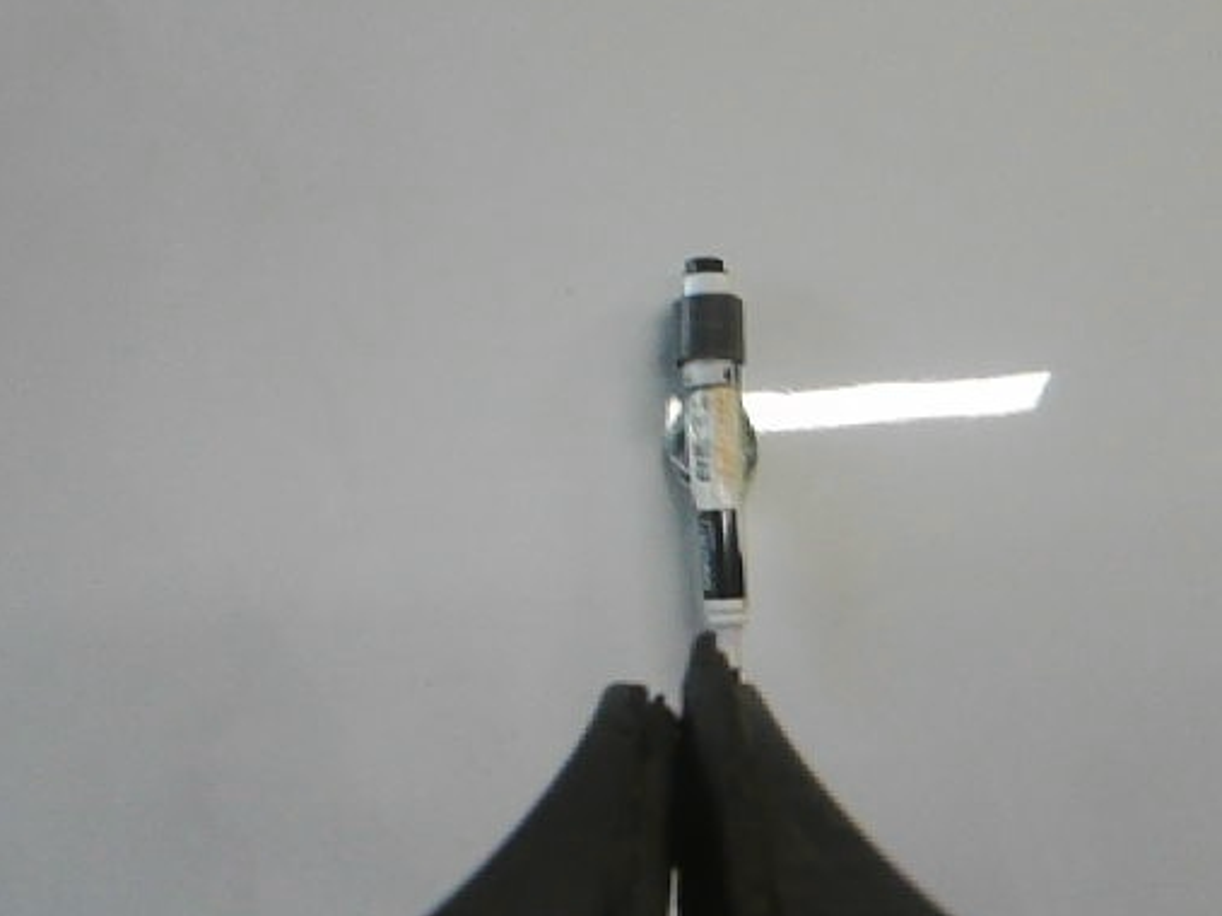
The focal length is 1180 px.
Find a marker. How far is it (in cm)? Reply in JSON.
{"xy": [709, 437], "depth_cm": 37.8}
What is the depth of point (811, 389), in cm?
40.2
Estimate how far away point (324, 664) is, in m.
0.391
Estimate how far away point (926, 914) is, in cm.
7.9
